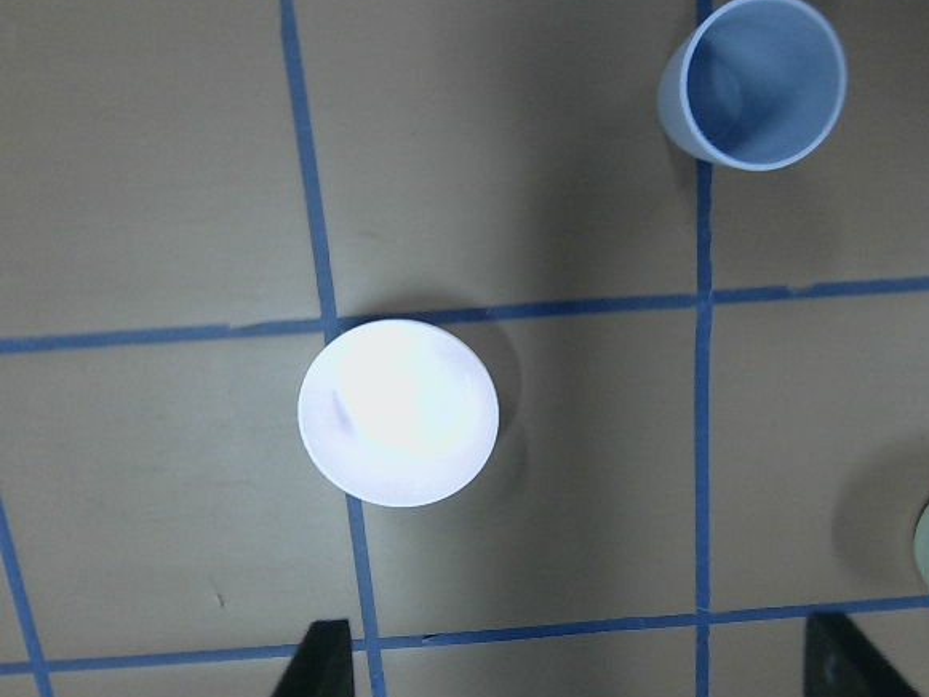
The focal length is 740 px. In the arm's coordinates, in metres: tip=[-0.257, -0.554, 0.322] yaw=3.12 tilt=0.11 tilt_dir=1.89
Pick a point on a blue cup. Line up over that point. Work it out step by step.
Blue cup: pixel (752, 95)
Spot straight below the gripper: (519, 346)
Offset right in the image ≈ 0.136 m
Offset up in the image ≈ 0.148 m
Image right, in the arm's axes = (cos(yaw), sin(yaw)) = (cos(3.12), sin(3.12)) = (-1.000, 0.022)
Image up, in the arm's axes = (-sin(yaw), cos(yaw)) = (-0.022, -1.000)
Move = offset right · image right + offset up · image up = 0.136 · (-1.000, 0.022) + 0.148 · (-0.022, -1.000) = (-0.139, -0.145) m
New position = tip + move = (-0.257, -0.554) + (-0.139, -0.145) = (-0.396, -0.699) m
Distance to move = √((-0.139)² + (-0.145)²) = 0.201 m
Lined up to begin with (within 0.02 m)? 0.201 ≥ 0.02, so no
